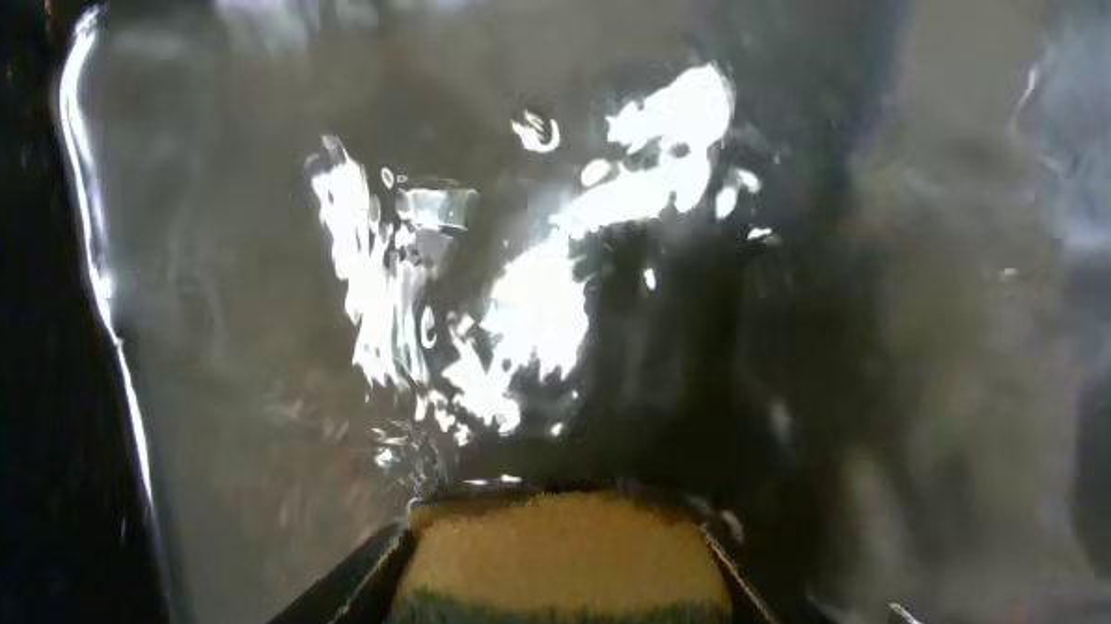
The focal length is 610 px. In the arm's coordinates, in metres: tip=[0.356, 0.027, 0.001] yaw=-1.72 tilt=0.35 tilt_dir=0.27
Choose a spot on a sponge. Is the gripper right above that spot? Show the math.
Sponge: at (558, 606)
Going straight down, the gripper lands at: (550, 554)
Gap right in the picture ≈ 0.004 m
Gap up in the picture ≈ 0.004 m
Picture right, in the arm's axes = (cos(yaw), sin(yaw)) = (cos(-1.72), sin(-1.72)) = (-0.149, -0.989)
Picture up, in the arm's axes = (-sin(yaw), cos(yaw)) = (0.989, -0.149)
Move = gap right × picture right + gap up × picture up = 0.004 × (-0.149, -0.989) + 0.004 × (0.989, -0.149) = (0.003, -0.005) m
New position = tip + move = (0.356, 0.027) + (0.003, -0.005) = (0.359, 0.022) m
Distance to move = √(0.003² + (-0.005)²) = 0.006 m
Lined up (within 0.02 m)? 0.006 < 0.02, so yes
